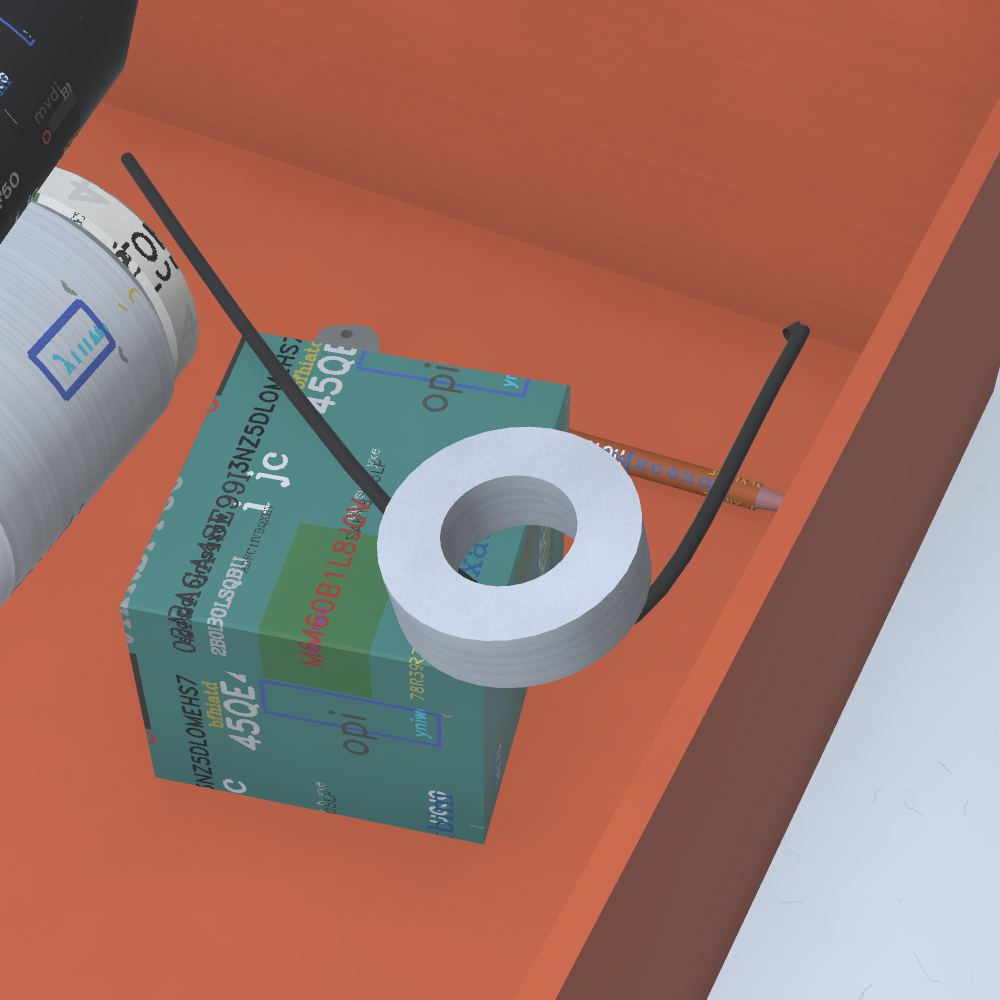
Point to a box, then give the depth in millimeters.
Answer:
(306, 604), 524 millimeters

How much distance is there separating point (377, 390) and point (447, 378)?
2.0cm

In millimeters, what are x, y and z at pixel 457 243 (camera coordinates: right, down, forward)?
(-15, -89, 728)

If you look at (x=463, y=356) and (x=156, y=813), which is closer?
(x=156, y=813)

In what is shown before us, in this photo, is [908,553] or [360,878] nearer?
[360,878]

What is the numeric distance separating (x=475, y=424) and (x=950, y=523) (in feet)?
0.556

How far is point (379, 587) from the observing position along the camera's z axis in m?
0.528

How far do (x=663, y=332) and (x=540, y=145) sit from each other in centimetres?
7.4

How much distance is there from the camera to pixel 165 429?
669 millimetres

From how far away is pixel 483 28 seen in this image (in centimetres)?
67.0

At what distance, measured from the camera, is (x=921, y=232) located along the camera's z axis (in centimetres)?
64.7

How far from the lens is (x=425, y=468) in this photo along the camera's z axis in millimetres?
500

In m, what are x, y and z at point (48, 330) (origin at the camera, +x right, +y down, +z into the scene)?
(-0.115, -0.043, 0.538)

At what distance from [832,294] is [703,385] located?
51mm

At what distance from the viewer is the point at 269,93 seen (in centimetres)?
73.5

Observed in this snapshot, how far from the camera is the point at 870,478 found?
490 millimetres

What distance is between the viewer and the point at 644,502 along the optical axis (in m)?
0.650

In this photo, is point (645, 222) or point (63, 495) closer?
point (63, 495)
